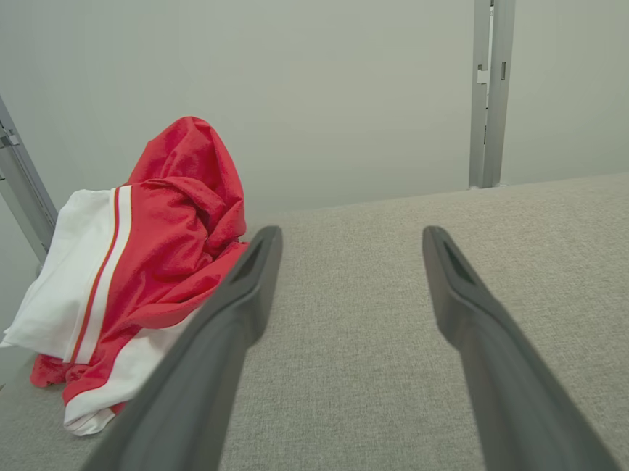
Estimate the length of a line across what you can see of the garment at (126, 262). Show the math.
Real size: about 27.4 cm
Edge pixels: (33, 384), (221, 140)
Apparent size = sqrt((221 - 33)^2 + (384 - 140)^2) = 308 px
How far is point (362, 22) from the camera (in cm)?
65.4
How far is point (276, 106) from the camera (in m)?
0.72
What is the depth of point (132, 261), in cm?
27.1
